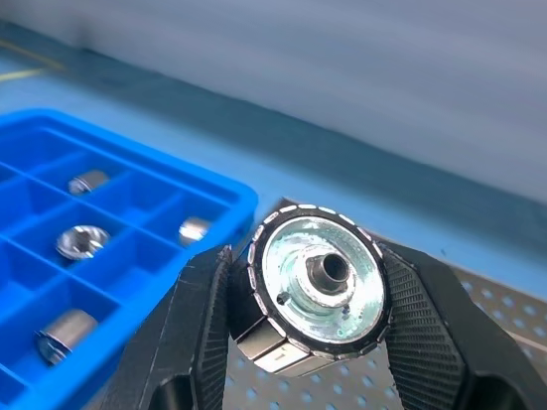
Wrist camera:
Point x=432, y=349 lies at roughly 6.7 centimeters from the camera.
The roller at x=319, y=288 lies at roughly 8.3 centimeters from the camera.
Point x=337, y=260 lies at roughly 8.6 centimeters from the camera.
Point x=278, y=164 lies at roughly 47.5 centimeters from the camera.
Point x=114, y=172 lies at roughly 32.8 centimeters from the camera.
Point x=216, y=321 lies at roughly 7.1 centimeters from the camera.
